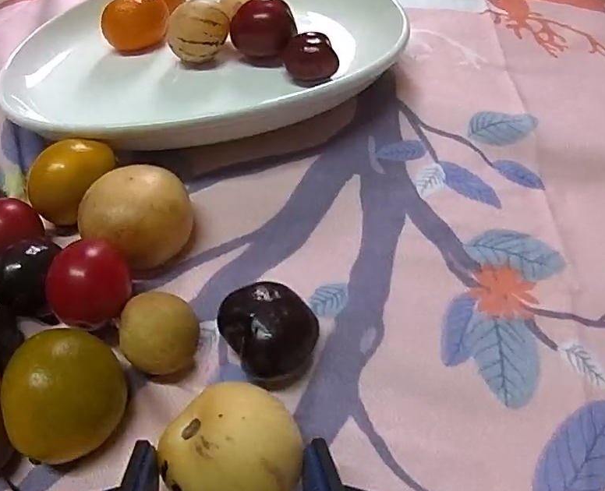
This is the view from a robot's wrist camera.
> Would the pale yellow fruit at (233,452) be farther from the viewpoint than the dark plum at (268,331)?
No.
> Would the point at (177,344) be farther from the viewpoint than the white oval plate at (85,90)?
No.
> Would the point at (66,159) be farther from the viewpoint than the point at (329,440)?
Yes.
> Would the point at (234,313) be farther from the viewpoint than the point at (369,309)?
No.
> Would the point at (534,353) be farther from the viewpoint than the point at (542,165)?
No.
